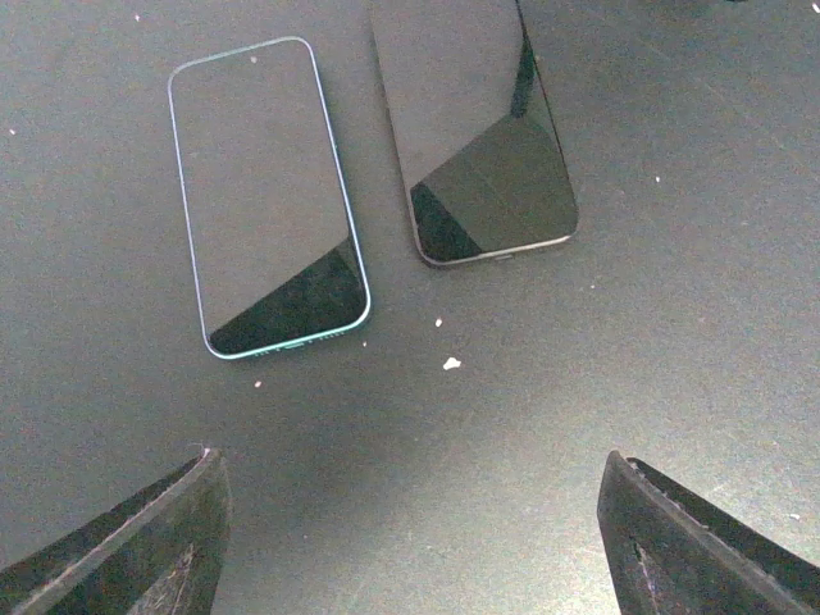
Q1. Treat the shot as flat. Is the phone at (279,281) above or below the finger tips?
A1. above

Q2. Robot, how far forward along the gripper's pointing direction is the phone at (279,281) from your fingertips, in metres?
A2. roughly 0.12 m

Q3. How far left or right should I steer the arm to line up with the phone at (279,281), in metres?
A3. 0.06 m to the left

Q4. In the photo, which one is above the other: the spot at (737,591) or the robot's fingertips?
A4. the robot's fingertips

